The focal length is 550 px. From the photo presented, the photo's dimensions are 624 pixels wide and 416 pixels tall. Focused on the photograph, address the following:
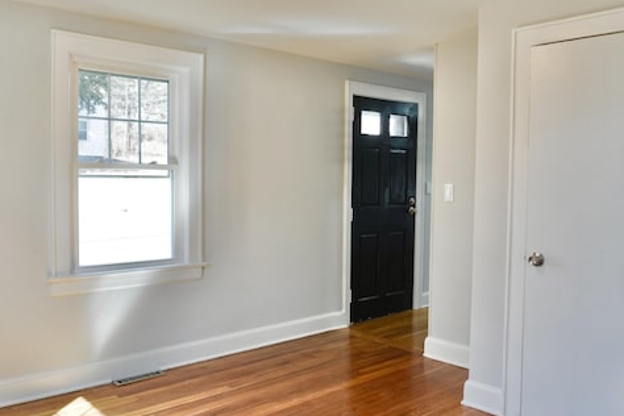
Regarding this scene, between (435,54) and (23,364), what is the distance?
11.2ft

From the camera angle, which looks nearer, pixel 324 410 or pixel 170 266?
pixel 324 410

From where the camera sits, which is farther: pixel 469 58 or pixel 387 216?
pixel 387 216

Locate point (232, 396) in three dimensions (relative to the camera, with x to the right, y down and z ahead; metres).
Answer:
(-0.47, 1.12, 3.22)

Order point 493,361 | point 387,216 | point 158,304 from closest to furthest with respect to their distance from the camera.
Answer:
point 493,361 < point 158,304 < point 387,216

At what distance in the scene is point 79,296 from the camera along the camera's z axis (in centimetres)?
329

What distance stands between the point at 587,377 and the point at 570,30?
169 cm

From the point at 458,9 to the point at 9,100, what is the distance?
260cm

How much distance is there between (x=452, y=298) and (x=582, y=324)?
1282 mm

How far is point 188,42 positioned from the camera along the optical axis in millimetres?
3703

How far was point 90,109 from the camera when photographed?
3346 millimetres

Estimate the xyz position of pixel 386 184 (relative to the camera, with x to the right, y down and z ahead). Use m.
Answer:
(0.69, -0.21, 5.08)

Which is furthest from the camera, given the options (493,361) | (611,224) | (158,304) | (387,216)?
(387,216)

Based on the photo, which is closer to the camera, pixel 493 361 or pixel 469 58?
pixel 493 361

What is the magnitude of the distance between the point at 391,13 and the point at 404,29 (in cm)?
36

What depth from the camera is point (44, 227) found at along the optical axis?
3.14 m

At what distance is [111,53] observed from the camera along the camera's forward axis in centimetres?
334

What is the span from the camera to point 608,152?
2.60 m

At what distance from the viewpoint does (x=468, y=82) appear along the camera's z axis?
380 centimetres

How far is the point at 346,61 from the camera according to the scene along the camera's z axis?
4.56m

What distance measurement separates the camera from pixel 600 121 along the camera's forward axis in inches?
103

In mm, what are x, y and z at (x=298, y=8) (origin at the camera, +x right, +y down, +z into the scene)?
(-80, -1150, 3147)

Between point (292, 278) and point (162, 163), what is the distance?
143cm
